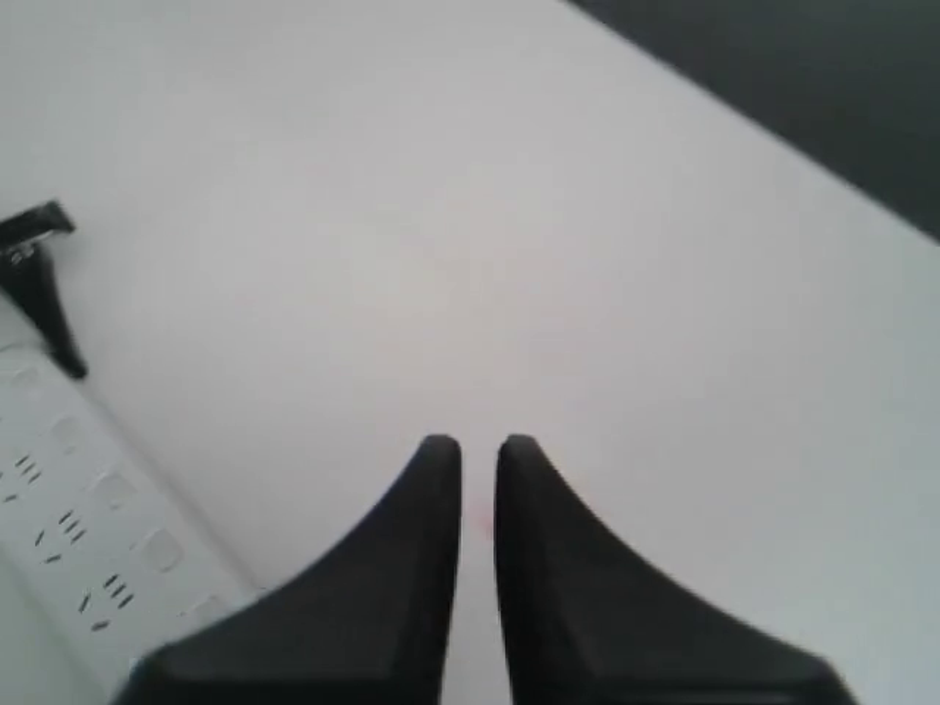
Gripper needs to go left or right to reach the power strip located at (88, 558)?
Left
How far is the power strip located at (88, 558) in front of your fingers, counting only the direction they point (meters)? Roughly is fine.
0.18 meters
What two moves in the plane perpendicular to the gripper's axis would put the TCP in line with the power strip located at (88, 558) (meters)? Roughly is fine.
Left by 0.18 meters, down by 0.15 meters
